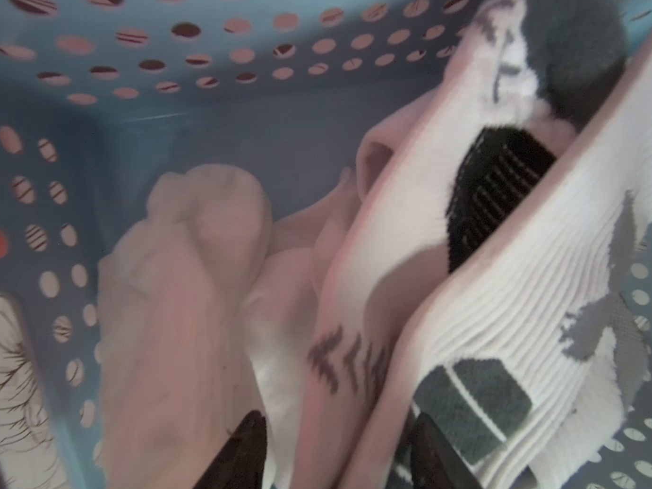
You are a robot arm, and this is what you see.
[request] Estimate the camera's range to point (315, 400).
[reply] 64 millimeters.
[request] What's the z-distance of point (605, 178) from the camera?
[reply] 101 millimeters.
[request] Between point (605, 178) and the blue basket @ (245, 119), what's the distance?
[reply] 141 millimeters.
